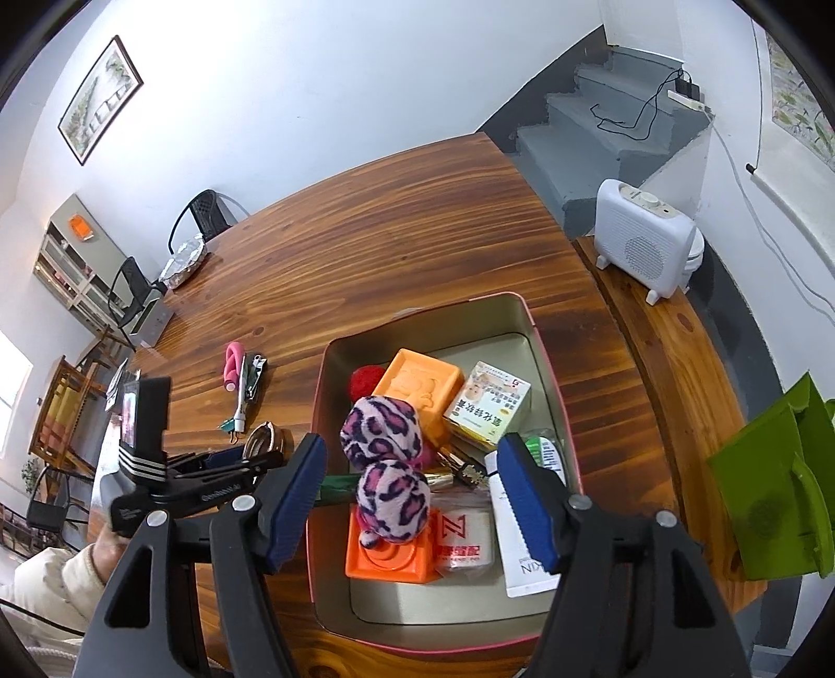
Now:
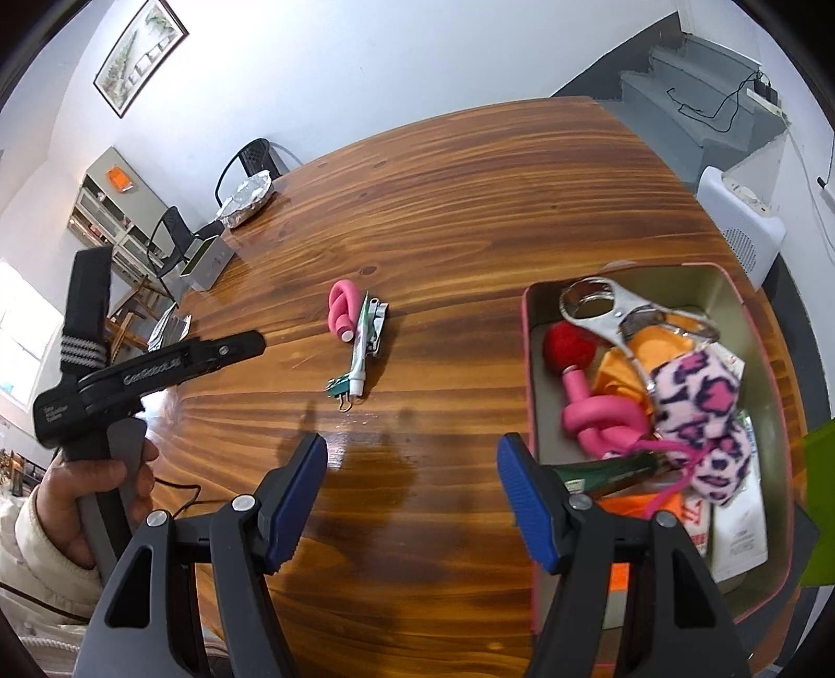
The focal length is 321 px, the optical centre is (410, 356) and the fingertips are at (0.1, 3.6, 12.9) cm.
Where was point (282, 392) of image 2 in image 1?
[197, 431]
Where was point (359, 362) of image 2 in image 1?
[239, 406]
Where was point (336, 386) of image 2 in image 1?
[226, 425]
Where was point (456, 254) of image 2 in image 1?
[321, 312]
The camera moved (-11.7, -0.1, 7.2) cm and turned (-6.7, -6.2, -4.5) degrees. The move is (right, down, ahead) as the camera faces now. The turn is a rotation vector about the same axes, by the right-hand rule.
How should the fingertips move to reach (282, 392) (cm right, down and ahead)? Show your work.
In image 1: (197, 431)
Lens distortion: too large to triangulate
Depth ≈ 33.0 cm
Right of the camera ≈ -14.1 cm
Down from the camera ≈ 4.0 cm
Offset = (right, down, depth) - fingertips = (-14.1, 4.0, 33.0) - (0.1, 3.6, 12.9) = (-14.2, 0.4, 20.1) cm
Between the fingers? no
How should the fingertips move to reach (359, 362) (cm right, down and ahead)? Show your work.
In image 1: (239, 406)
Lens distortion: too large to triangulate
Depth ≈ 28.2 cm
Right of the camera = (x - centre x) · depth / focal length = (359 - 410) · 28.2 / 321 = -4.5 cm
Down from the camera = (y - centre y) · depth / focal length = (362 - 356) · 28.2 / 321 = 0.5 cm
Offset = (right, down, depth) - fingertips = (-4.5, 0.5, 28.2) - (0.1, 3.6, 12.9) = (-4.6, -3.1, 15.3) cm
Between the fingers? no
